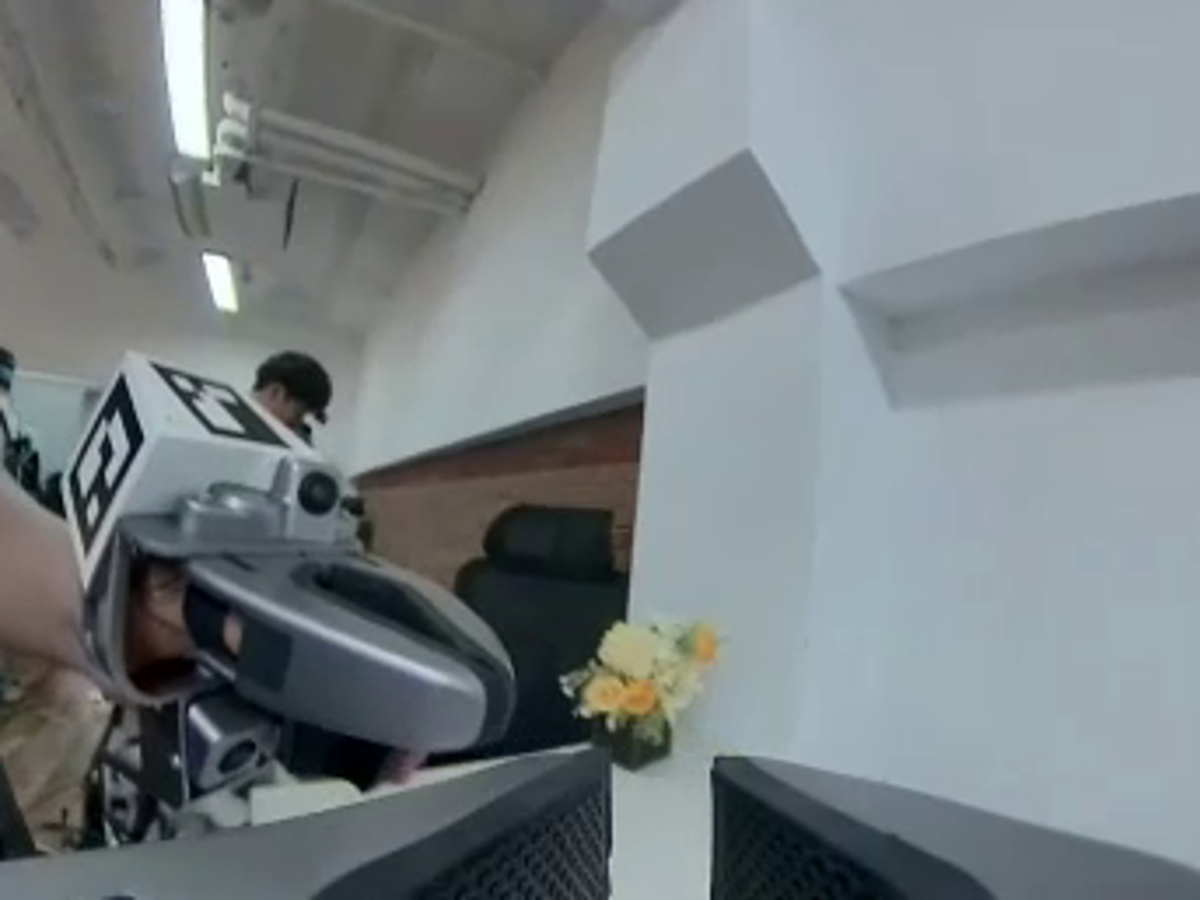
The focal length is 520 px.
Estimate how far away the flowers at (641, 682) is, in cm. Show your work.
Real span ≈ 12.8 cm
Edges: (593, 658), (690, 707)
Span in the image = √((690 − 593)² + (707 − 658)²) = 109 px
Distance from the camera = focal length × real span ÷ span in the image = 520 × 12.8 ÷ 109 = 61.1 cm
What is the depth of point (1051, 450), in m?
0.598
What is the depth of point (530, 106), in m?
2.021
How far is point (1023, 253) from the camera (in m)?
0.550
